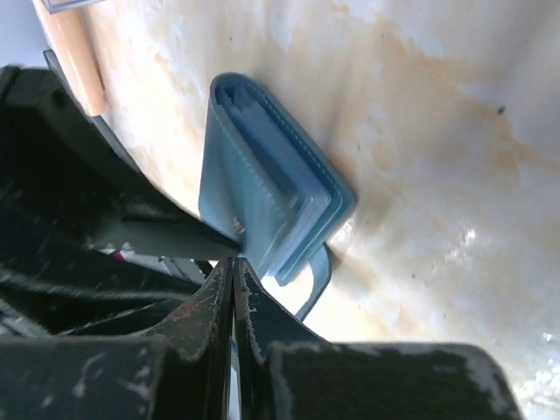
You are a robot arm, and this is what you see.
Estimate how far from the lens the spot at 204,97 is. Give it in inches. approx. 8 inches
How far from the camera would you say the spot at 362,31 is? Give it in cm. approx. 11 centimetres
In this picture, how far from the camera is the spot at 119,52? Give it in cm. approx. 30 centimetres
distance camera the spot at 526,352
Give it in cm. approx. 12 centimetres
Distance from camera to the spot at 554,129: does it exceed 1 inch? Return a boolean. true
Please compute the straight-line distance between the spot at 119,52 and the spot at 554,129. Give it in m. approx. 0.30 metres
